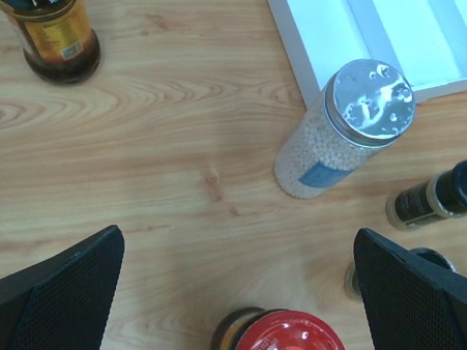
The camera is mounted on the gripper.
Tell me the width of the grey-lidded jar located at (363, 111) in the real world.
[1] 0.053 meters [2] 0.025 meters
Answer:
[1] 0.053 meters
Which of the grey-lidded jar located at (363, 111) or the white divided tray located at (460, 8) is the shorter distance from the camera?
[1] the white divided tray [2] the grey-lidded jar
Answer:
[2] the grey-lidded jar
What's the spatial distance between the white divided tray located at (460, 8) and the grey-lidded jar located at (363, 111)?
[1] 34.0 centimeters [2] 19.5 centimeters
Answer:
[1] 34.0 centimeters
